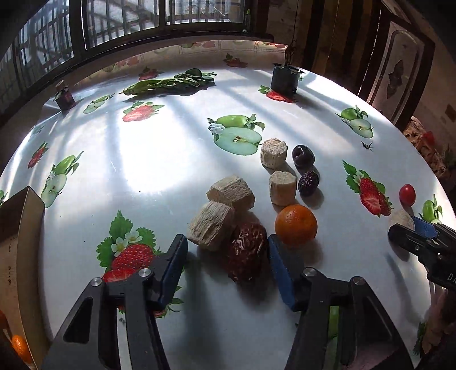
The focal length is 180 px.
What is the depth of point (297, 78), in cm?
28.2
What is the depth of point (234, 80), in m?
0.341
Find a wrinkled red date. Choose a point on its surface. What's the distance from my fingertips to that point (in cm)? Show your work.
Where the fingertips would meet: at (226, 237), depth ~ 13.1 cm
Wrinkled red date: at (246, 247), depth ~ 10.3 cm
Ahead = object depth - fingertip depth = 10.3 - 13.1 = -2.8 cm
Right of the fingertips ~ 1.2 cm
Down from the fingertips ~ -0.1 cm
Total distance = sqrt(ahead**2 + right**2 + down**2) = sqrt((-2.8)**2 + 1.2**2 + (-0.1)**2) = 3.0 cm
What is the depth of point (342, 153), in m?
0.205
